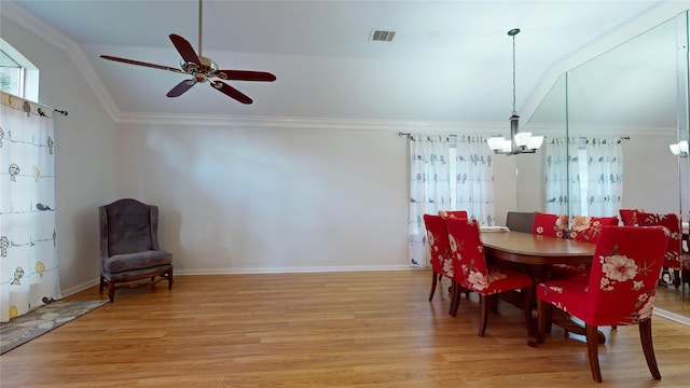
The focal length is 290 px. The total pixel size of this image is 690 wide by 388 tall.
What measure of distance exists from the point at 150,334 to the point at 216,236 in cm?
205

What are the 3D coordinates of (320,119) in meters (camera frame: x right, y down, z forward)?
(-0.38, -1.16, 4.44)

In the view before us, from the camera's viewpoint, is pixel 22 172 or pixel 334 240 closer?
pixel 22 172

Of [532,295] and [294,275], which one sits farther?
[294,275]

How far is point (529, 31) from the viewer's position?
2.99m

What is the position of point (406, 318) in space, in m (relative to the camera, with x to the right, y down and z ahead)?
(0.58, 1.17, 2.68)

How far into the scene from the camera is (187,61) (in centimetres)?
203

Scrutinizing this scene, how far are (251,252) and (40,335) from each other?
2.30 meters

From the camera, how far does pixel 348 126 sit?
14.8 feet

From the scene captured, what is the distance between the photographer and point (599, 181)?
3.65 metres

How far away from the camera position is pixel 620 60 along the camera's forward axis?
3.19 metres

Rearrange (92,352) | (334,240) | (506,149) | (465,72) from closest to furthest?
(92,352) < (506,149) < (465,72) < (334,240)

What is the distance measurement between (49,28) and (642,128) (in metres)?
6.35

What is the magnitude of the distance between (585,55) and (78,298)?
6.53 metres

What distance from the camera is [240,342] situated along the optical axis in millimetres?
2246

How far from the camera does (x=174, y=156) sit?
4.27m

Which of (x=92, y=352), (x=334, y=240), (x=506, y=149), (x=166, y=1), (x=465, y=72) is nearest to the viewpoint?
(x=92, y=352)

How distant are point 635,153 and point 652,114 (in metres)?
0.44

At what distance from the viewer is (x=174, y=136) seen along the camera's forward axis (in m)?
4.27

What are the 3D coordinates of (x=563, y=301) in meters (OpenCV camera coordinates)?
(1.48, 0.73, 1.94)

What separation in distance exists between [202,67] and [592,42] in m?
4.07

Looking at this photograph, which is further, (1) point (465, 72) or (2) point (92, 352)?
(1) point (465, 72)

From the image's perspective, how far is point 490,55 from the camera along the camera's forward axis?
11.3 ft
